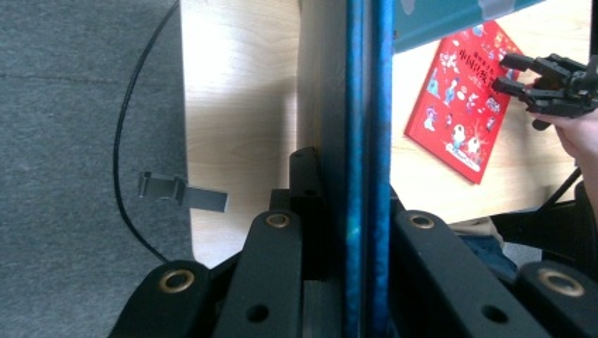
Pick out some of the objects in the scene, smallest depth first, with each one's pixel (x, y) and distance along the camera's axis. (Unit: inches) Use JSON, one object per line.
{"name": "gray metal bracket", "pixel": [150, 183], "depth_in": 12.4}
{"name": "red book", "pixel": [457, 116], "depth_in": 18.1}

